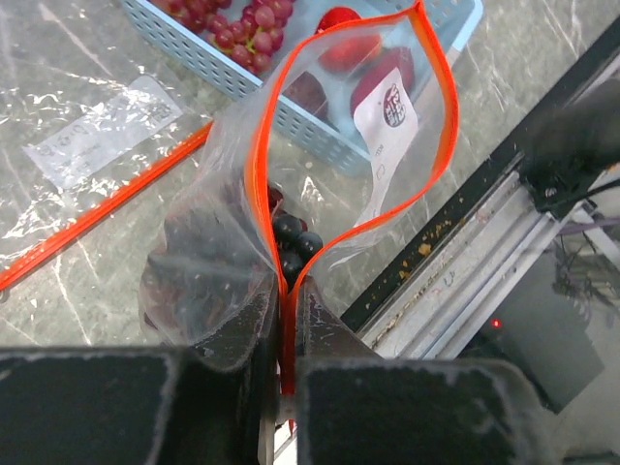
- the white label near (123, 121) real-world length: 13.8 centimeters.
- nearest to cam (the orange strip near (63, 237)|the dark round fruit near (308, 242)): The dark round fruit.
